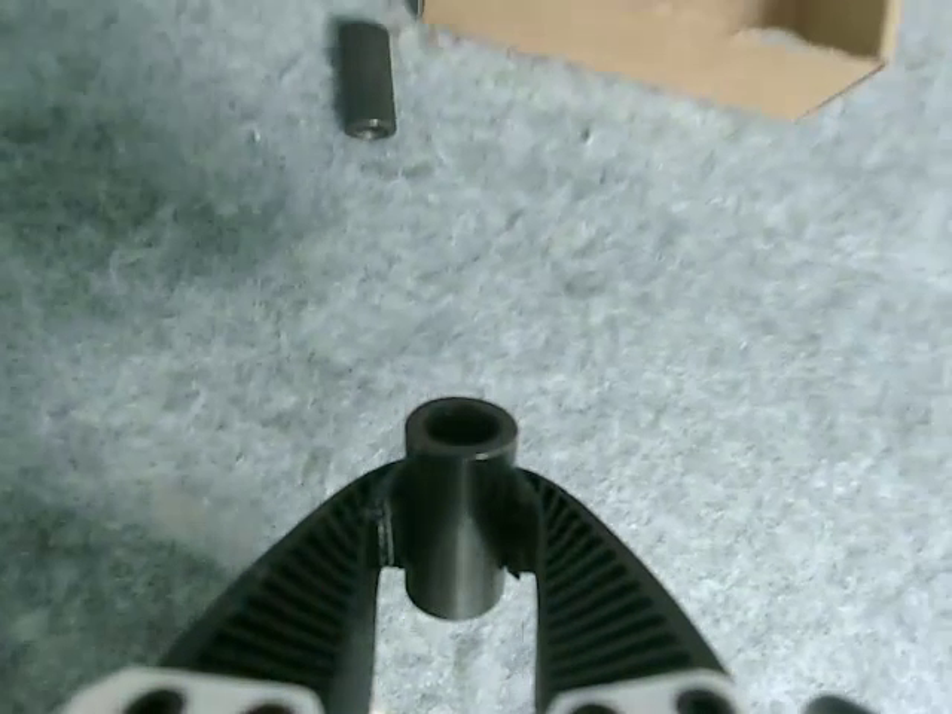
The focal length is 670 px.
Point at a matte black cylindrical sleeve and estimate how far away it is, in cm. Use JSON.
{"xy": [368, 110], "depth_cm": 22.6}
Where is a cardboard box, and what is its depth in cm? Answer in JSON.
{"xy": [716, 51], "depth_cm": 22.3}
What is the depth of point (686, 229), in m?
0.26
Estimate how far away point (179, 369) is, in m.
0.22
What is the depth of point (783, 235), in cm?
26.5
